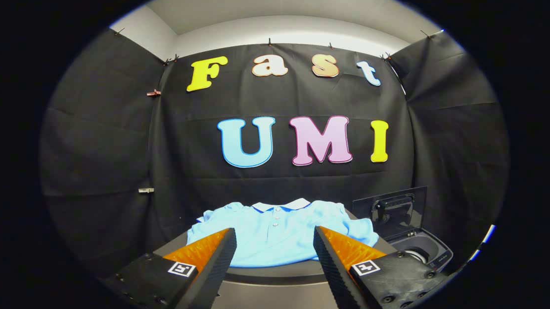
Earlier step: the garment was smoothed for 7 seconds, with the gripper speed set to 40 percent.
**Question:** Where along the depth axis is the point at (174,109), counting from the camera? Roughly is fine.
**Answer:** about 906 mm

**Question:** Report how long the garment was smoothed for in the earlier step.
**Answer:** 7 seconds

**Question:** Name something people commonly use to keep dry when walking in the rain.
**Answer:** An umbrella

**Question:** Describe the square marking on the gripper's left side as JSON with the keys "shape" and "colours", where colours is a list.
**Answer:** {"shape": "square", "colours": ["black", "white"]}

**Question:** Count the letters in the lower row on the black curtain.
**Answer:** Three letters

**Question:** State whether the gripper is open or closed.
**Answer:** Open

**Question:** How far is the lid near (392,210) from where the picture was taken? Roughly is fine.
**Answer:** about 435 mm

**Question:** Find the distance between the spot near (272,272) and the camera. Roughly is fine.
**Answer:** about 159 mm

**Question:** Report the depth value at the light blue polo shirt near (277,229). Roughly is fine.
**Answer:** about 273 mm

